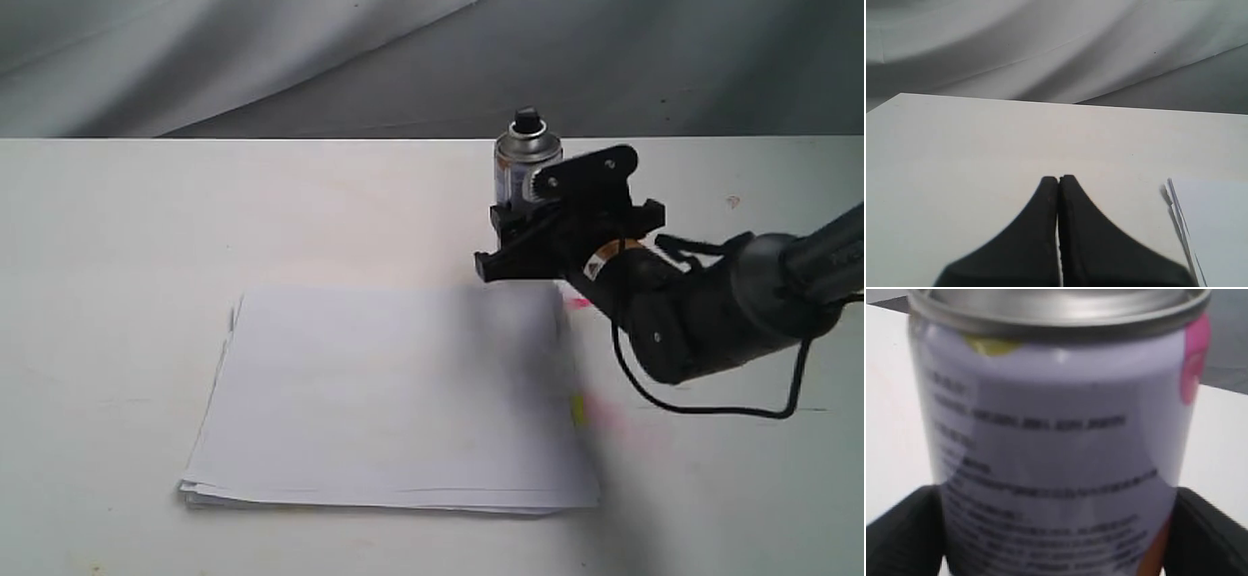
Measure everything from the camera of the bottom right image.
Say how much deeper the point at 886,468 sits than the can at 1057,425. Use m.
0.155
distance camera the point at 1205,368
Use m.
0.649
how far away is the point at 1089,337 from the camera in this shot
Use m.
0.080
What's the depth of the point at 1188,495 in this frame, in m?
0.115
